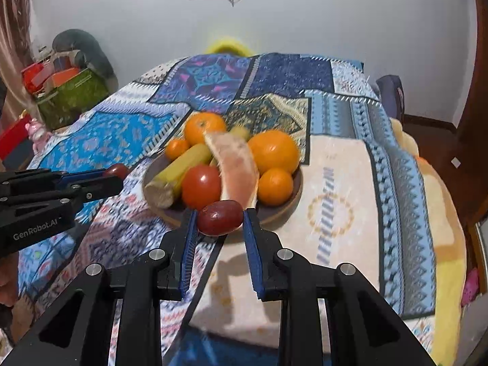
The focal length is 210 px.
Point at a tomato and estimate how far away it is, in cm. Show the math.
Position in the image: (200, 185)
Edges: (181, 187), (221, 187)
Apparent size = 221 - 181 = 40 px
True size ≈ 3.9 cm
Depth = focal length · true size / apparent size = 210 · 3.9 / 40 = 20.5 cm
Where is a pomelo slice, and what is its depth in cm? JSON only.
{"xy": [240, 176], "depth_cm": 19.6}
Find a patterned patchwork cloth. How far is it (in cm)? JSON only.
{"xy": [368, 205], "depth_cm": 19.0}
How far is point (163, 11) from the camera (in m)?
1.03
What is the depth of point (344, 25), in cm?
86.6
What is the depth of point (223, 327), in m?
0.13
